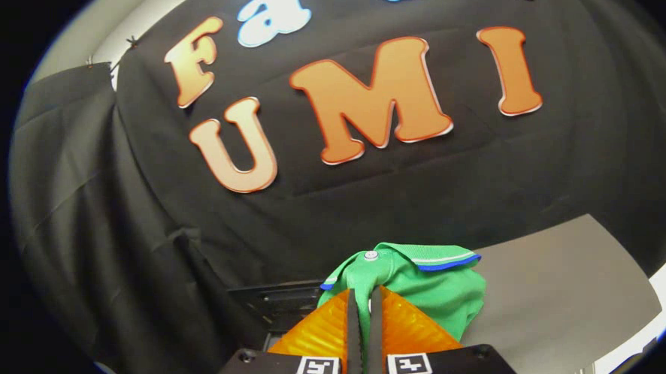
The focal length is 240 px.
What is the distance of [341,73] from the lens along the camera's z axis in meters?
0.569

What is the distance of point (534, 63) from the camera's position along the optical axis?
1.365 feet

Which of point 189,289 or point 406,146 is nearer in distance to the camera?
point 406,146

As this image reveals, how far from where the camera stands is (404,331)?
9.0 centimetres

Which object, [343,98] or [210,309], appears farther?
[210,309]

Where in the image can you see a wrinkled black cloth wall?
(125, 212)

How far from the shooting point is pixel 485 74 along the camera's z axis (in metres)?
0.482

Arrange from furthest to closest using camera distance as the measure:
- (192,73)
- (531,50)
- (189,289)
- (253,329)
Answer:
1. (253,329)
2. (189,289)
3. (192,73)
4. (531,50)

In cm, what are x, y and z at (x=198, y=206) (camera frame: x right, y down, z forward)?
(-56.2, 9.0, 88.7)

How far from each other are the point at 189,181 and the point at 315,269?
64.9cm

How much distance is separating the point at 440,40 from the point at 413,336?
69.1 centimetres

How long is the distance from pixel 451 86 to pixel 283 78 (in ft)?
1.498

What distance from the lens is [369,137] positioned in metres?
0.631

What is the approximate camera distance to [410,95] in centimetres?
55.8

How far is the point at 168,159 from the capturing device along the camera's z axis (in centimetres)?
82.9

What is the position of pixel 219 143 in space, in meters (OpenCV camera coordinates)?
(-0.387, -0.167, 0.744)

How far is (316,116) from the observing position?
63.8 cm

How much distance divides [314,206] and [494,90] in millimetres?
668
